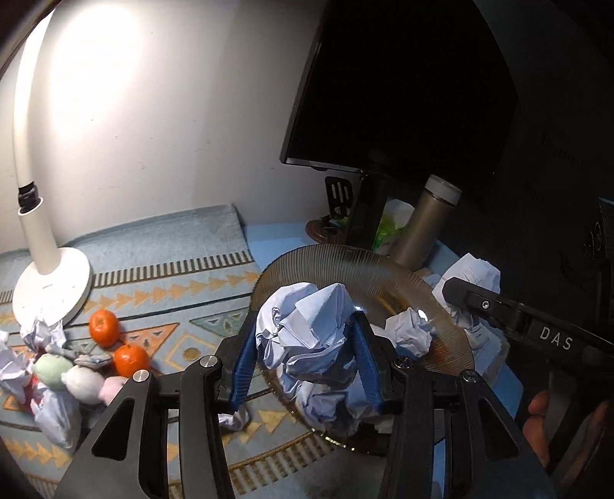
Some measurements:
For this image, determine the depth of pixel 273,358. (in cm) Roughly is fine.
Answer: approx. 10 cm
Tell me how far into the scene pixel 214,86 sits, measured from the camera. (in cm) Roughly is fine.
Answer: approx. 25 cm
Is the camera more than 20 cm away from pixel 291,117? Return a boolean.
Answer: true
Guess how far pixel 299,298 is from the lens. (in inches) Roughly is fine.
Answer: approx. 4 in
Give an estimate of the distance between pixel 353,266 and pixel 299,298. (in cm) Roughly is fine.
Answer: approx. 25 cm
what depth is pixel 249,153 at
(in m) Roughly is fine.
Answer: approx. 0.36 m
